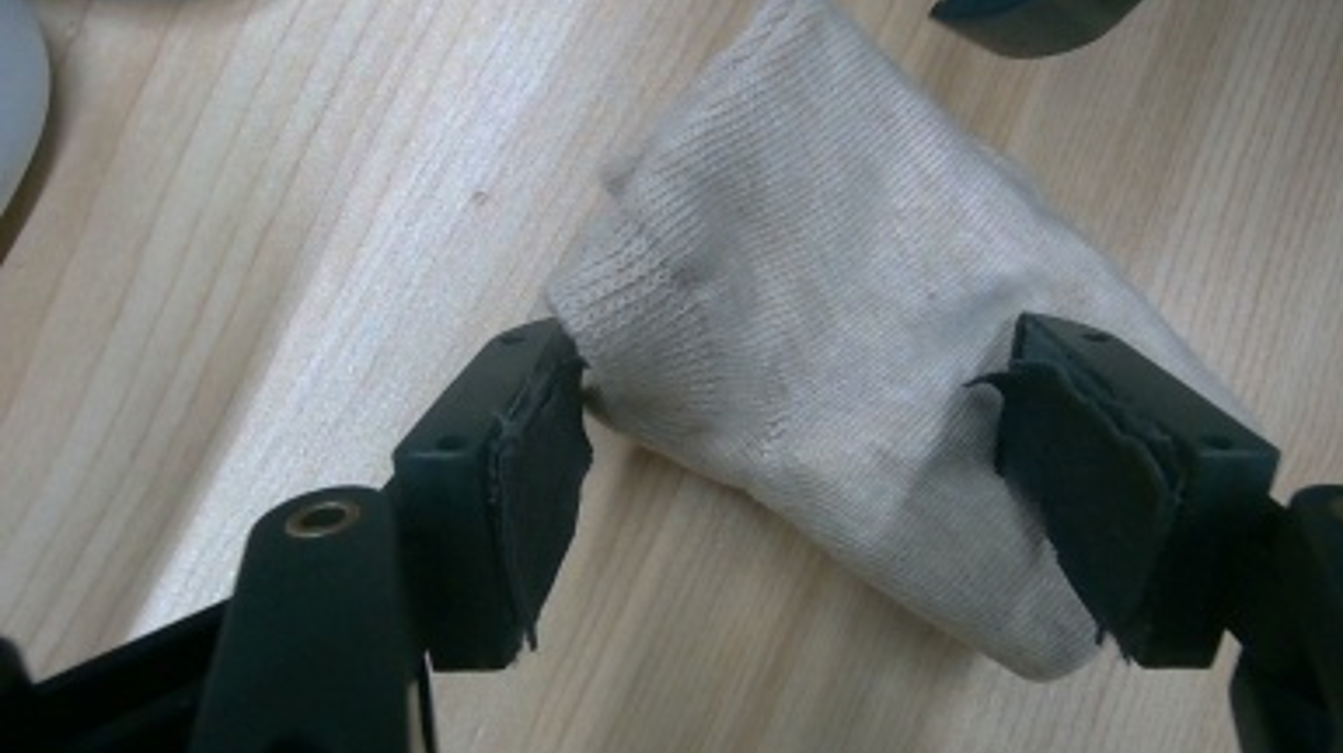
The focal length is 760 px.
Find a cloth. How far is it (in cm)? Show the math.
Position in the image: (818, 252)
Endpoints: (765, 505), (1040, 203)
Span in pixels = √((1040 - 765)² + (505 - 203)²) = 408 px
Real span ≈ 4.9 cm
Distance from the camera = focal length · real span / span in pixels = 760 · 4.9 / 408 = 9.1 cm
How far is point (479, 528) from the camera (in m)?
0.06
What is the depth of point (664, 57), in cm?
13.0
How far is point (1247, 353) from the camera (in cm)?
12.7
